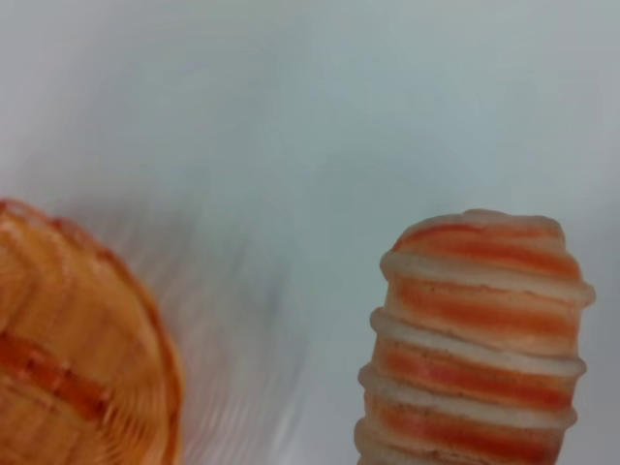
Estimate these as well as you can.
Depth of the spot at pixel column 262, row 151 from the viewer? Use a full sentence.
The range from the camera to the spot at pixel column 262, row 151 is 29.3 cm.
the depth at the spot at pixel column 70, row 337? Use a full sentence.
From where the picture was taken, the spot at pixel column 70, row 337 is about 28.3 cm away.
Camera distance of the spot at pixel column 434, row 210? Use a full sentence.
The spot at pixel column 434, row 210 has a depth from the camera of 26.7 cm.
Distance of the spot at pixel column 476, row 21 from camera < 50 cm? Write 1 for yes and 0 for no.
1
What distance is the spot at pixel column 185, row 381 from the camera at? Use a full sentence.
The spot at pixel column 185, row 381 appears at a camera distance of 27.6 cm.
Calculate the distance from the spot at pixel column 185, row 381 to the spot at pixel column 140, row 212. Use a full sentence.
The direct distance between the spot at pixel column 185, row 381 and the spot at pixel column 140, row 212 works out to 8.9 cm.
